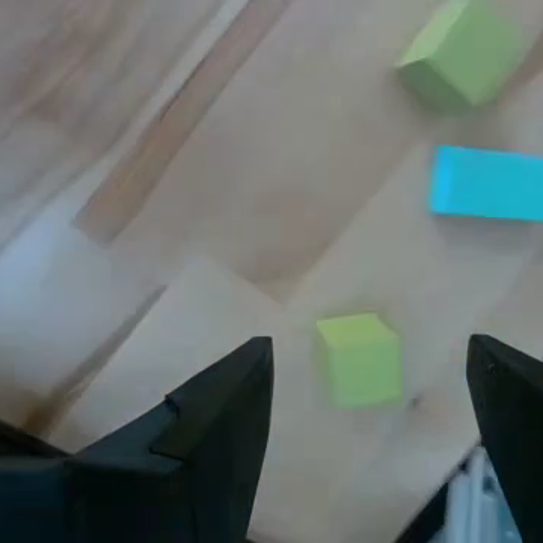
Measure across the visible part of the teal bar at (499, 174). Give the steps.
Physical span ≈ 2.9 cm
Edges: (494, 217), (502, 151)
Span in pixels = √((502 − 494)² + (217 − 151)²) = 66 px
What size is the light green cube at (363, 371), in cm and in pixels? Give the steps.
Physical span ≈ 4.3 cm
Edges: (355, 313), (368, 406)
Span in pixels = √((368 − 355)² + (406 − 313)²) = 94 px
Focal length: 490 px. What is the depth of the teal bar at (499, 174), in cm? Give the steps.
Depth = focal length × physical span / span in pixels = 490 × 2.9 / 66 = 21.5 cm
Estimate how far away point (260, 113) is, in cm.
19.6
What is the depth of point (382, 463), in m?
0.265
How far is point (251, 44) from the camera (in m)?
0.188
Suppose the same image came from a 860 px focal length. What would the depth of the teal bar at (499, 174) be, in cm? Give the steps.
Depth = focal length × physical span / span in pixels = 860 × 2.9 / 66 = 37.8 cm
